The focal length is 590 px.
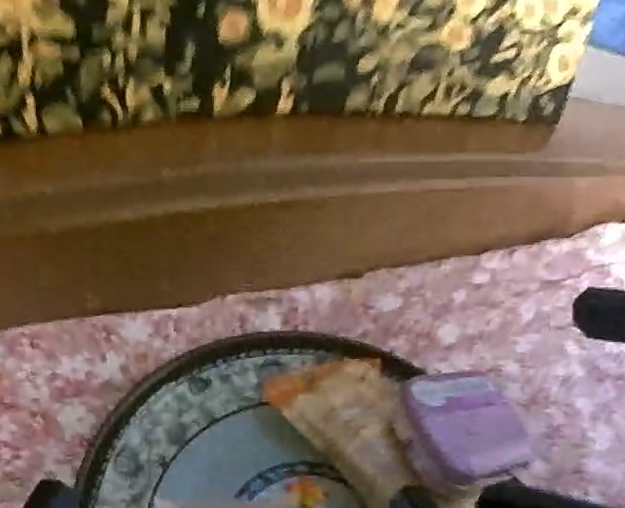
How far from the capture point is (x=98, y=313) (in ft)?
0.73

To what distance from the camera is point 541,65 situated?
0.32 m

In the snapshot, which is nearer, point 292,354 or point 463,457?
point 463,457

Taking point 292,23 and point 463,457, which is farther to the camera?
point 292,23

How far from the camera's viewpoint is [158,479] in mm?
196

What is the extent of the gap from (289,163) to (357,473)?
12.5cm

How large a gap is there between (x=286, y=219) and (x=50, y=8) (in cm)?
12.7

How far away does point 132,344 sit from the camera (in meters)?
0.22

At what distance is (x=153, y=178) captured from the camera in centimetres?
21.0

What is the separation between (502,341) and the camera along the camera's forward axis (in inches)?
11.74

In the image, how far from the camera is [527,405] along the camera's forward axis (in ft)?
0.89

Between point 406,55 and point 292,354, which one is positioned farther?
point 406,55

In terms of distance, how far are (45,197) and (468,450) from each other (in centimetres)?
17.6

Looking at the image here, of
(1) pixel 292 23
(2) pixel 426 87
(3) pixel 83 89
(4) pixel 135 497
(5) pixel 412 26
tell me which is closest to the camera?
(4) pixel 135 497

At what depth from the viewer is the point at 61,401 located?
0.655ft

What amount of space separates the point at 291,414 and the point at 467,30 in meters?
0.21

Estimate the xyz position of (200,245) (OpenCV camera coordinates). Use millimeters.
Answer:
(-44, -4, 229)

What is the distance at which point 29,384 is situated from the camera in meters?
0.20

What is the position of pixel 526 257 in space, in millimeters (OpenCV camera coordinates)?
(129, -1, 333)

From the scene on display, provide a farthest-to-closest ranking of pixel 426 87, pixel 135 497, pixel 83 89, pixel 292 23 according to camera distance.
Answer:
pixel 426 87 > pixel 292 23 > pixel 83 89 > pixel 135 497

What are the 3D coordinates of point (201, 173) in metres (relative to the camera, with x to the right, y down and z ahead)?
(-0.042, -0.032, 0.220)

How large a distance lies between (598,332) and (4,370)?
0.22 m
